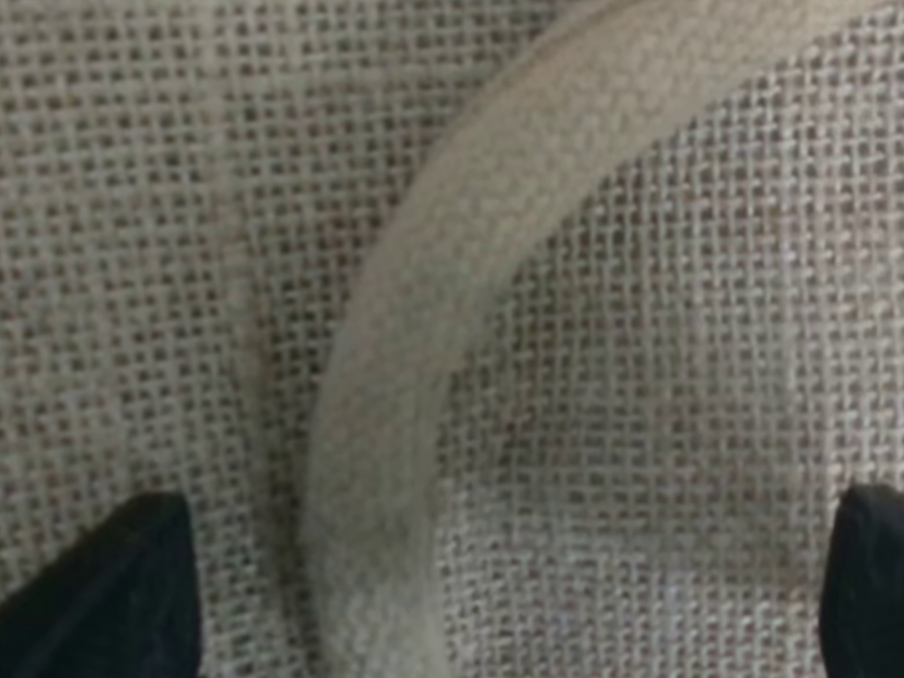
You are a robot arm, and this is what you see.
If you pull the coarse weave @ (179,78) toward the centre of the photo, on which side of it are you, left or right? Right
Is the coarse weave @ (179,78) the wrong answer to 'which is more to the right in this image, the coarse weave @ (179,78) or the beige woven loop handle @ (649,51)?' Yes
